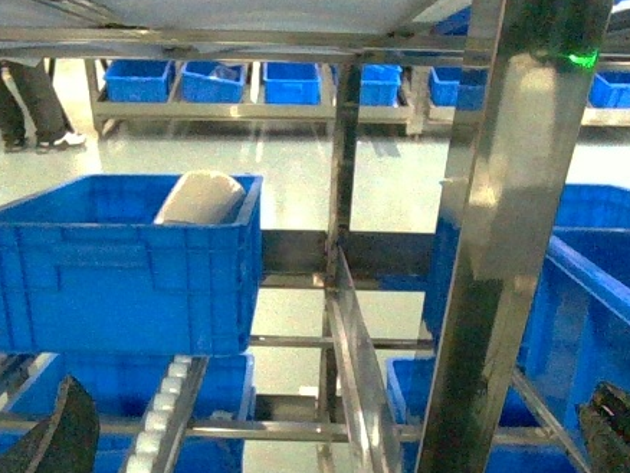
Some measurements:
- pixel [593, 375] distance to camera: 0.50 m
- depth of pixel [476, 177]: 0.23 m
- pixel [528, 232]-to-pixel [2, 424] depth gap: 0.37 m
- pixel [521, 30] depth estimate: 0.21 m
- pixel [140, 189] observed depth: 1.03 m
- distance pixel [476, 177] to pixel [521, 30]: 0.05 m
